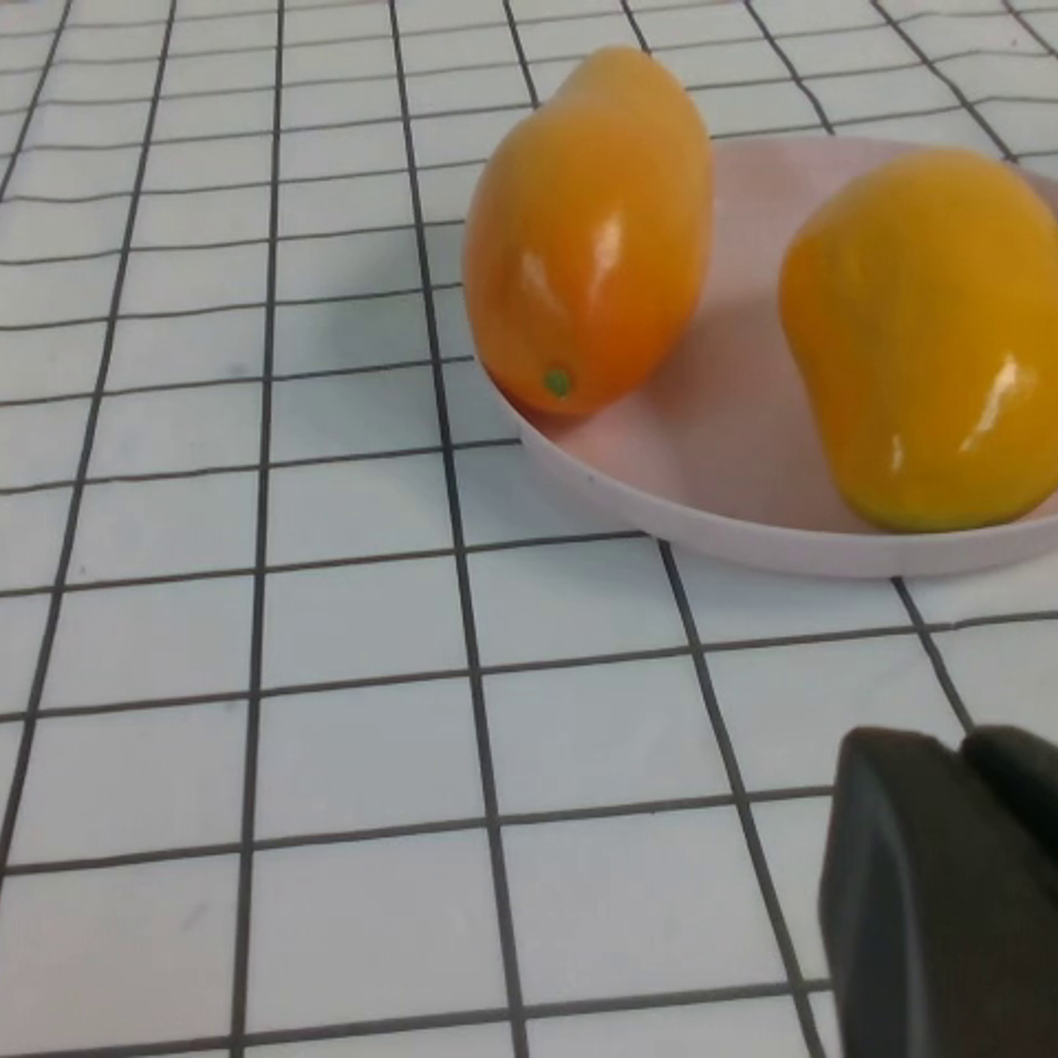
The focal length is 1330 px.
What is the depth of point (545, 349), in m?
0.314
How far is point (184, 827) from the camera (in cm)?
26.6
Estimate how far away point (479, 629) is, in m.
0.299
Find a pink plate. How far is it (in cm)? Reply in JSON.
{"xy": [706, 457], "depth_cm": 33.4}
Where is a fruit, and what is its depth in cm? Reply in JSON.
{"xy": [589, 232], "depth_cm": 30.6}
